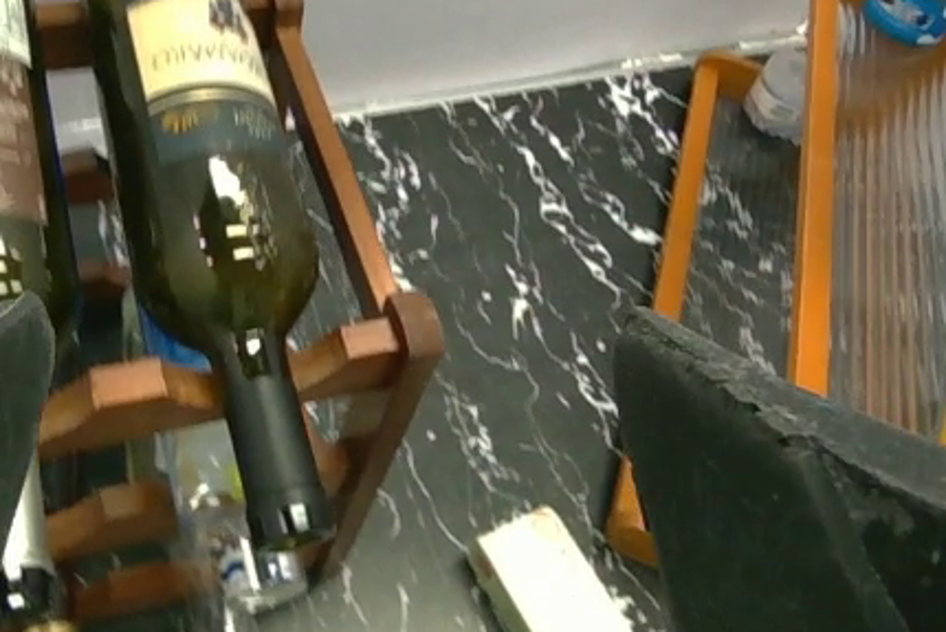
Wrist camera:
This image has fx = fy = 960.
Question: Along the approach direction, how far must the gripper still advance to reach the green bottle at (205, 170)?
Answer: 161 millimetres

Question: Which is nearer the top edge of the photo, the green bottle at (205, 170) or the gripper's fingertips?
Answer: the green bottle at (205, 170)

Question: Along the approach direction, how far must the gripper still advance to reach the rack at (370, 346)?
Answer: 109 millimetres

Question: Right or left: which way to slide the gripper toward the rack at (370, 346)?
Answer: right

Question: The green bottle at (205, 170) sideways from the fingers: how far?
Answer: left by 49 millimetres

